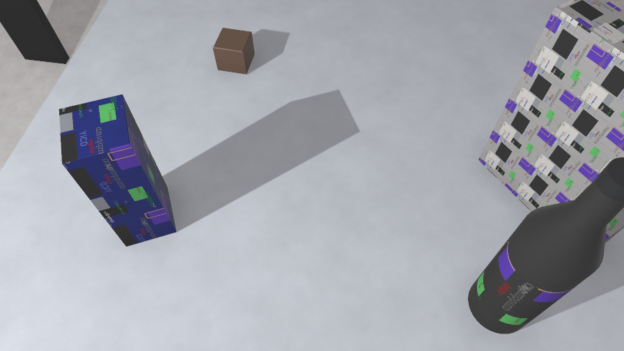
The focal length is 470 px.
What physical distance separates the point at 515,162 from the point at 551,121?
100mm

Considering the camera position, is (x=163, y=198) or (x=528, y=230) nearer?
(x=528, y=230)

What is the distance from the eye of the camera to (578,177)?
577mm

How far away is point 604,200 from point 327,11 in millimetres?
685

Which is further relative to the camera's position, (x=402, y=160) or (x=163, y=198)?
(x=402, y=160)

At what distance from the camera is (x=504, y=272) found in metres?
0.49

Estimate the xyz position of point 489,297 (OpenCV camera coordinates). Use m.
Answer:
(0.204, 0.140, 0.541)

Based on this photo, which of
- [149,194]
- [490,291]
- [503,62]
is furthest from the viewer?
[503,62]

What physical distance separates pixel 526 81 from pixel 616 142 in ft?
0.40

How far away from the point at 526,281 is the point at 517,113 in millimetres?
243

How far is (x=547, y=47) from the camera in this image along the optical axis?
20.81 inches

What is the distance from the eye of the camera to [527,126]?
610mm

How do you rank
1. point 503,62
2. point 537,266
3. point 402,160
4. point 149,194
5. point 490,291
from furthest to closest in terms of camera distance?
point 503,62, point 402,160, point 149,194, point 490,291, point 537,266

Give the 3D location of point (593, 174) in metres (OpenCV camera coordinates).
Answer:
(0.330, -0.001, 0.556)

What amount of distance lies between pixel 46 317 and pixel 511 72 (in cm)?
81.4

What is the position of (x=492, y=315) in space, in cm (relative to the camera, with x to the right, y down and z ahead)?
(21.2, 16.4, 55.6)

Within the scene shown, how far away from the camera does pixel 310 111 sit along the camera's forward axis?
787mm

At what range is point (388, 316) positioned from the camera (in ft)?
1.96

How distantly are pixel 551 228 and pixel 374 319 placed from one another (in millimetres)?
257

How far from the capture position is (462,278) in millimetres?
625

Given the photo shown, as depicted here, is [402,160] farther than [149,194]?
Yes

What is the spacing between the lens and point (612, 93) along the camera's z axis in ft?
1.60

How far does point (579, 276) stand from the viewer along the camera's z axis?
0.43 m
